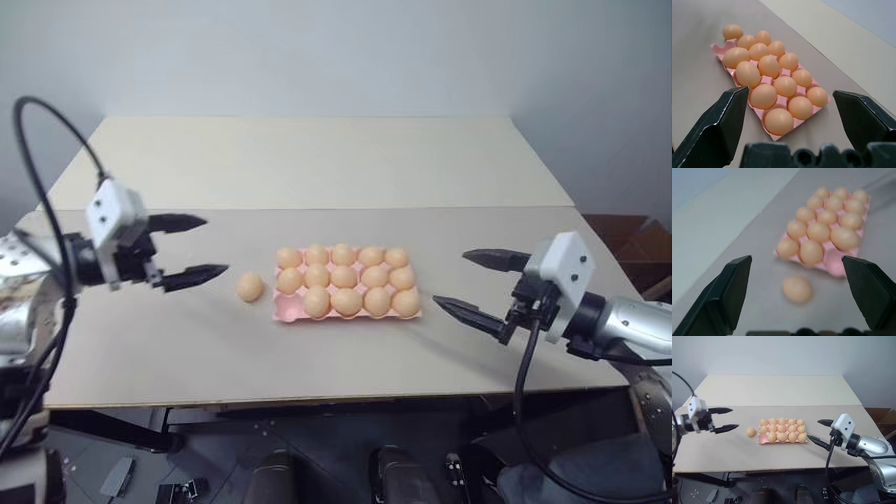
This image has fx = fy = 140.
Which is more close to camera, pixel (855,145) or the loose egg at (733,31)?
pixel (855,145)
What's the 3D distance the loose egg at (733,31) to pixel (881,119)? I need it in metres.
0.336
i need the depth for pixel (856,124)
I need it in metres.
0.075
